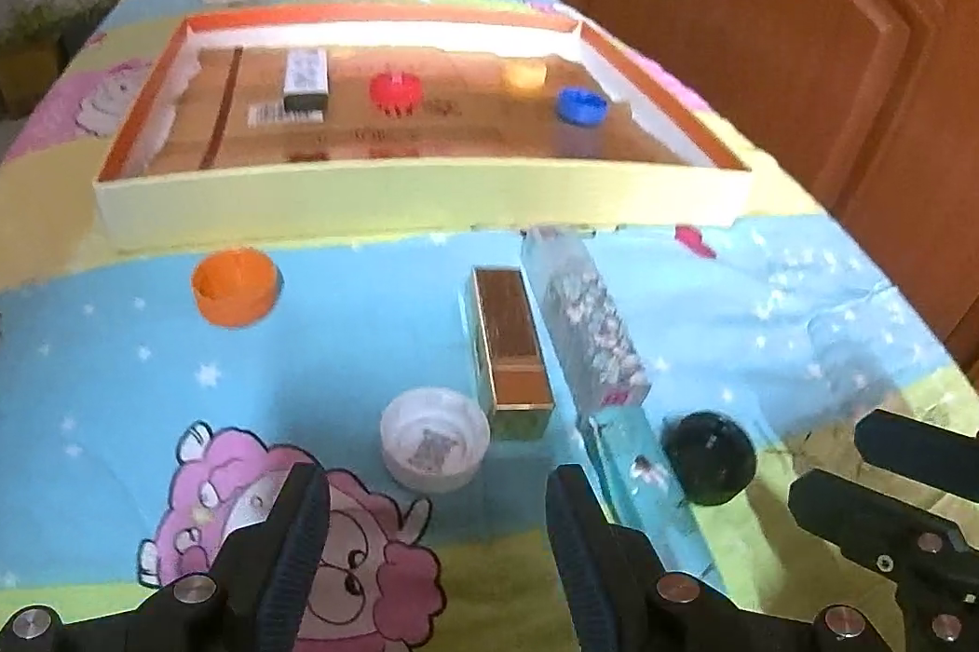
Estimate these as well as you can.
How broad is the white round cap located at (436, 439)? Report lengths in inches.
About 1.2 in across.
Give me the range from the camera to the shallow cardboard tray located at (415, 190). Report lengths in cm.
It's about 22.0 cm away.
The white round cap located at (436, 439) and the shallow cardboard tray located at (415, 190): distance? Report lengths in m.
I get 0.104 m.
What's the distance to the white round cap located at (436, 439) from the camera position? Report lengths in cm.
16.0 cm, roughly.
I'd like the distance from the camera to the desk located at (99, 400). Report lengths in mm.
About 162 mm from the camera.
